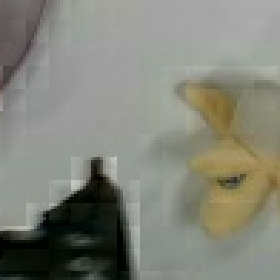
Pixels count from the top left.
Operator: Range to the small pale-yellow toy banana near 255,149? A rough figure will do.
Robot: 23 inches
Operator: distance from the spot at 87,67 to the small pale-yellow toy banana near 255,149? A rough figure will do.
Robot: 5 inches
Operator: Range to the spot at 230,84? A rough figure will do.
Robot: 23 inches
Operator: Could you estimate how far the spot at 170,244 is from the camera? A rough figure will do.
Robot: 23 inches
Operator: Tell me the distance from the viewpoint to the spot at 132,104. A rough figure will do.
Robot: 23 inches
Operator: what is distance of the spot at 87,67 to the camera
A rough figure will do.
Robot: 23 inches
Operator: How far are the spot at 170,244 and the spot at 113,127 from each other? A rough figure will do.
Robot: 3 inches
